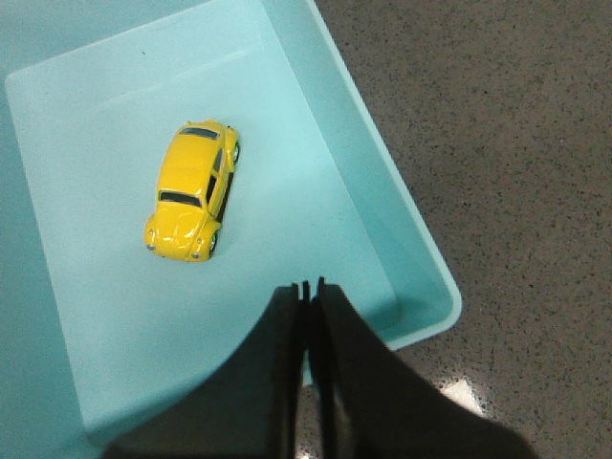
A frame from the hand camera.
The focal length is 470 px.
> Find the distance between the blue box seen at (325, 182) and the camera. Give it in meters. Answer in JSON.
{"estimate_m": 0.34}
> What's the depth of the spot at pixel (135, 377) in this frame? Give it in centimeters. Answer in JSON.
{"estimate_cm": 31}
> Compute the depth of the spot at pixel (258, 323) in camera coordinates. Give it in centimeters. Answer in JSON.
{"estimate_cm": 10}
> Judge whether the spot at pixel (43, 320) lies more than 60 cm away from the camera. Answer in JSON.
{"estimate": false}
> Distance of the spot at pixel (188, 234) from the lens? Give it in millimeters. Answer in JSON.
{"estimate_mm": 308}
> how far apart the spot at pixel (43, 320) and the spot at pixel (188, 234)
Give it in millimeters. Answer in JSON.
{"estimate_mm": 106}
